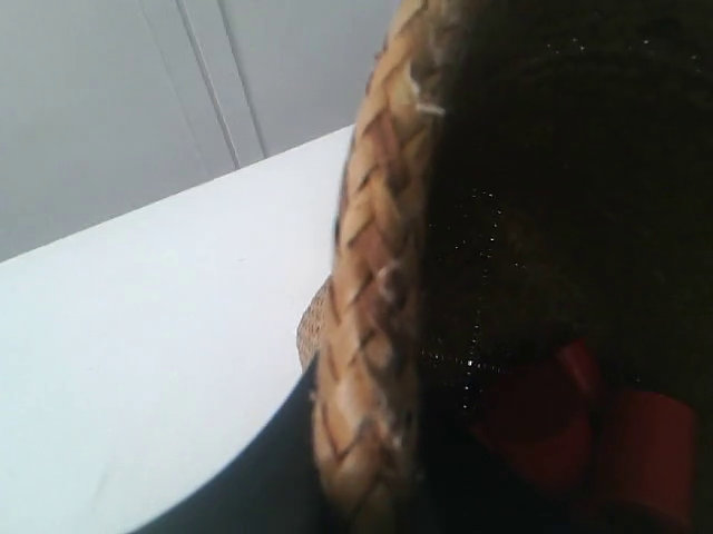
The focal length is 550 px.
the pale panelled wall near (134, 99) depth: 61.1cm
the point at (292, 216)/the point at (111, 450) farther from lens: the point at (292, 216)
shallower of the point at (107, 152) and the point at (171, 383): the point at (171, 383)
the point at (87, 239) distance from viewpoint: 65.1cm
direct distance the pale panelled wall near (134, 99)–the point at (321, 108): 23.4cm
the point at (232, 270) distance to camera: 58.9cm
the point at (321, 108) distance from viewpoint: 73.2cm
